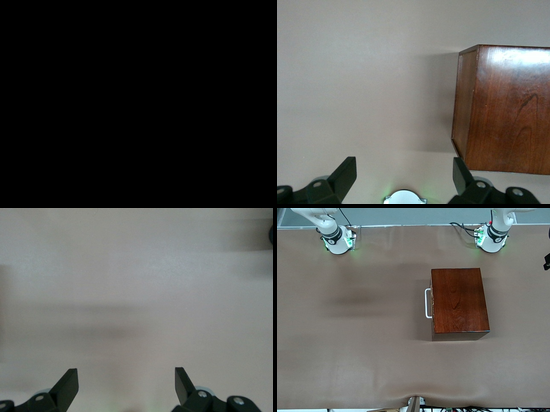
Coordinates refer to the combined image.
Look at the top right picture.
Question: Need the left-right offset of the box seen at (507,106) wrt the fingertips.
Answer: Probably 24.9cm to the right.

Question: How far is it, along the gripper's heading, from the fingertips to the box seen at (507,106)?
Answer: 26.6cm along the approach axis.

